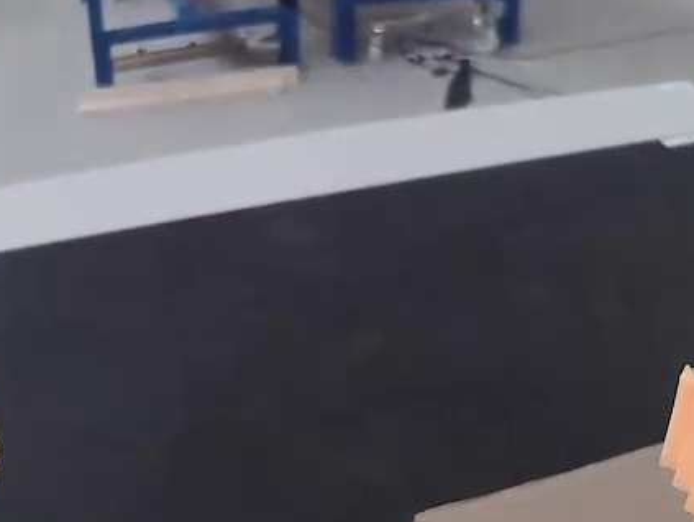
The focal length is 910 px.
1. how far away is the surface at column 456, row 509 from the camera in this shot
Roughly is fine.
About 37 centimeters
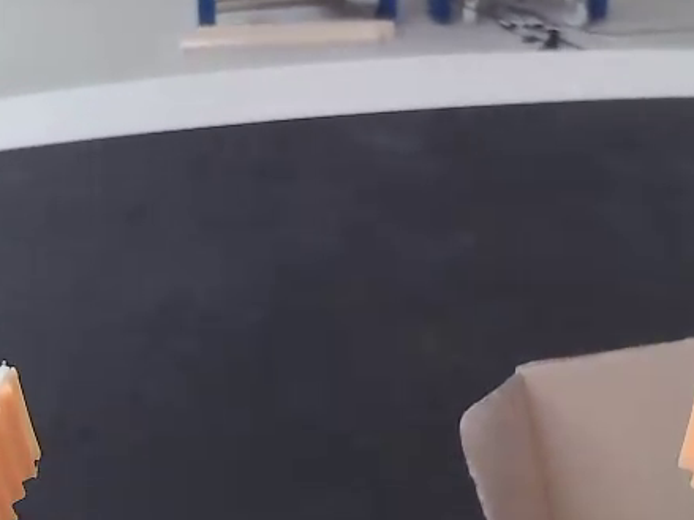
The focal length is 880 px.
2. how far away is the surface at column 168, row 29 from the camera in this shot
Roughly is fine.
About 309 centimeters
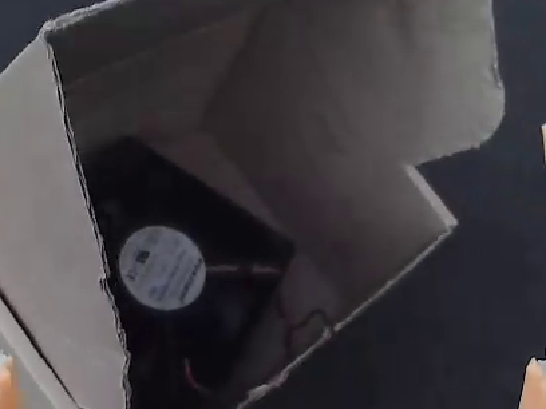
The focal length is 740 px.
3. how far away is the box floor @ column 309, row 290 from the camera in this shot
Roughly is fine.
About 36 centimeters
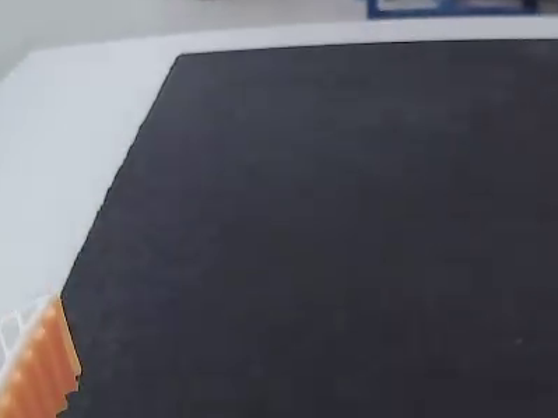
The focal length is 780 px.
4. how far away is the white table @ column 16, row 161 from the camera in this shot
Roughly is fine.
About 71 centimeters
